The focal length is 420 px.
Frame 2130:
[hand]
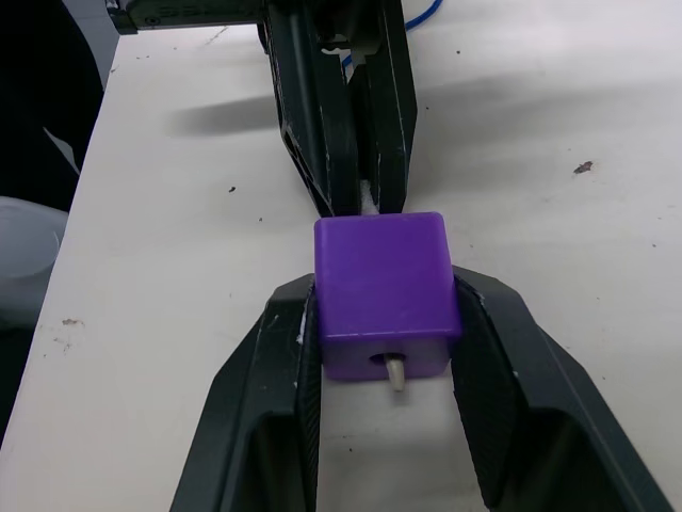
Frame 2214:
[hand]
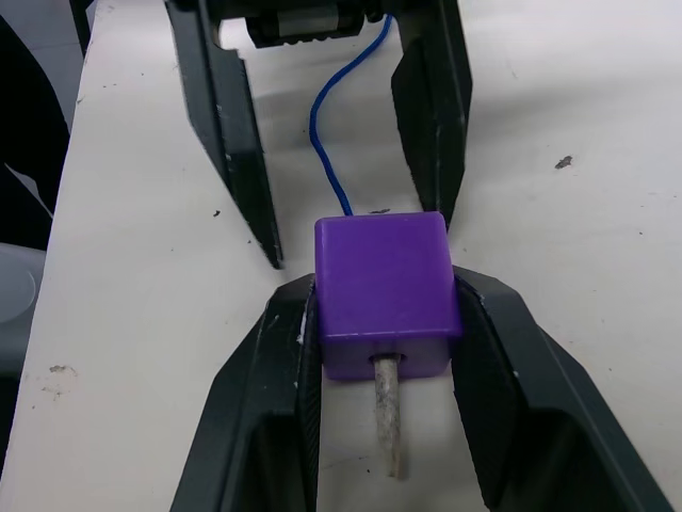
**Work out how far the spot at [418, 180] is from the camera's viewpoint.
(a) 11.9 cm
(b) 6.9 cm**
(a)

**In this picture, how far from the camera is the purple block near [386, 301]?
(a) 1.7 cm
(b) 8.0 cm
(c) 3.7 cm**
(b)

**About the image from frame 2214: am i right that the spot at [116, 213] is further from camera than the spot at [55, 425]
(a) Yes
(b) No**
(a)

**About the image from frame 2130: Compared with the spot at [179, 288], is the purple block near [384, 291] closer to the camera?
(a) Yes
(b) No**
(a)

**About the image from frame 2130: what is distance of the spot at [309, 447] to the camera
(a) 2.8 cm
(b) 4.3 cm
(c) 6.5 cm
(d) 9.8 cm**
(c)

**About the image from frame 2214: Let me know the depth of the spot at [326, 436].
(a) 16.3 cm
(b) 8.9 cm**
(b)

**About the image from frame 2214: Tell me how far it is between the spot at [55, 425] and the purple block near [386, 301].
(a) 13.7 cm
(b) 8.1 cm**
(b)

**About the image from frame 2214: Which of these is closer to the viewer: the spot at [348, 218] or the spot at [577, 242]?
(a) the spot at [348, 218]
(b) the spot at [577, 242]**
(a)

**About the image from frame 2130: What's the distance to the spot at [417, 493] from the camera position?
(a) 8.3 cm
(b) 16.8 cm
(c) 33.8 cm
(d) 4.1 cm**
(a)

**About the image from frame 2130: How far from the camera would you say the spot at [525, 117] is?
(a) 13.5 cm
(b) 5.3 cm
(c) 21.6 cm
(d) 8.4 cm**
(a)

